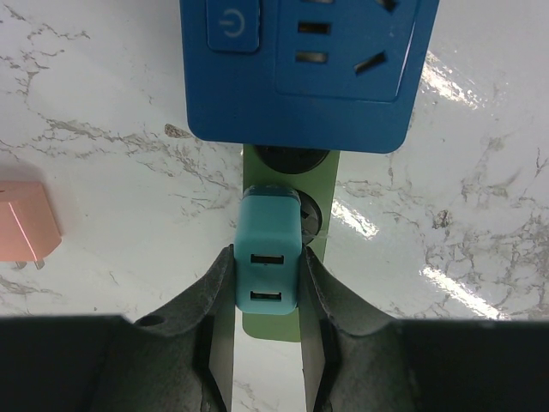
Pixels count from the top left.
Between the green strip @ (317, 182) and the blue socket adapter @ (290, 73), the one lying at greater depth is the green strip.
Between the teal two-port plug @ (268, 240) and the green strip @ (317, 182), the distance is 2 inches.
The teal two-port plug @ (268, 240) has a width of 1 inch.
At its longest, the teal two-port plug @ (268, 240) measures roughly 2 inches.
